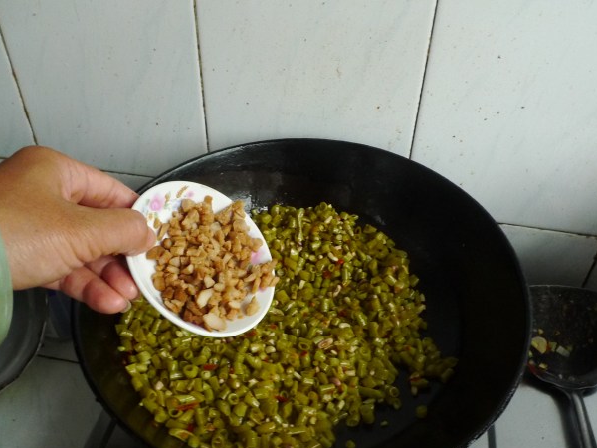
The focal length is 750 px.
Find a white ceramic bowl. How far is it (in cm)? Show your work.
Position in the image: (146, 268)
Edge pixels: (154, 186), (238, 334)
Size in the image = sqrt((238 - 154)^2 + (334 - 186)^2) = 170 px
Physical size: about 10.2 cm
Depth = focal length * physical size / size in the image = 750 * 10.2 / 170 = 45.0 cm
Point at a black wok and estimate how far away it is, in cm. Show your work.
Position in the image: (448, 287)
Edge pixels: (82, 366), (523, 279)
Size in the image = sqrt((523 - 82)^2 + (366 - 279)^2) = 449 px
Physical size: about 28.2 cm
Depth = focal length * physical size / size in the image = 750 * 28.2 / 449 = 47.1 cm
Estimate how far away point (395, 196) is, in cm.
50.9
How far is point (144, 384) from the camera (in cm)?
43.6
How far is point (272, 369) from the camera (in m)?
0.444
